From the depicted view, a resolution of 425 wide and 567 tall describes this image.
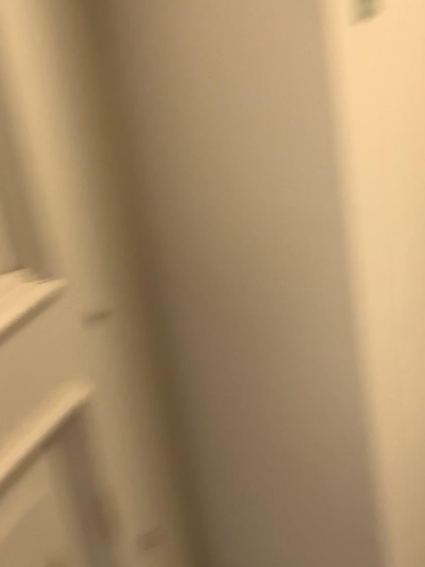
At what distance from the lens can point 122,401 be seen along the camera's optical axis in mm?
1065

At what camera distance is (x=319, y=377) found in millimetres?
1151

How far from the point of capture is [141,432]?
111 centimetres

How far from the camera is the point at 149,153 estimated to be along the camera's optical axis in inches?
42.8

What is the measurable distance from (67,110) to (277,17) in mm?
272

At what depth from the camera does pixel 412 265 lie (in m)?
1.28

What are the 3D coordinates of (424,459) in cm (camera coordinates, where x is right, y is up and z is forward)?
(36, -30, 141)

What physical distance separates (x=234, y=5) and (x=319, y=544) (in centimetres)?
82

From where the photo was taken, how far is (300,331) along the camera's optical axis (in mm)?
1125

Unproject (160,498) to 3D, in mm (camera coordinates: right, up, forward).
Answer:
(-70, -291, 1159)

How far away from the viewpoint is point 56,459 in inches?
38.2

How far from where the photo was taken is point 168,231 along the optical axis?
3.67 ft

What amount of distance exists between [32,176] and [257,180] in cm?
30

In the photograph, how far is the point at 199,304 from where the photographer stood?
116 cm

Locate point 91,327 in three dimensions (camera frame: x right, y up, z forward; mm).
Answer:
(-145, -52, 996)
